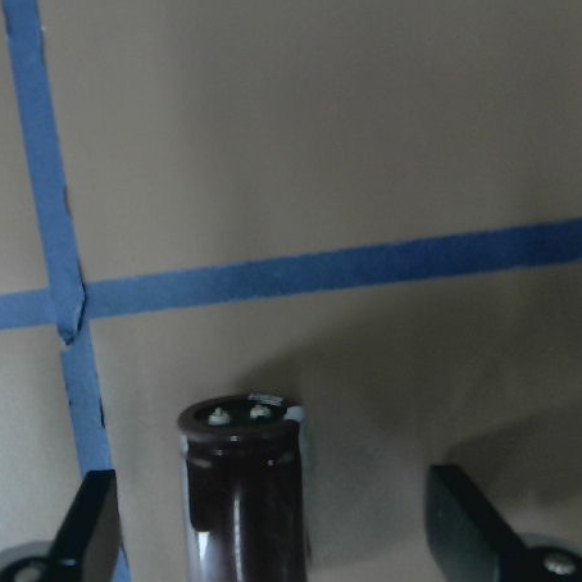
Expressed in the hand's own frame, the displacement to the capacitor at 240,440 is 0.9 cm left, 2.5 cm up and 2.9 cm back.
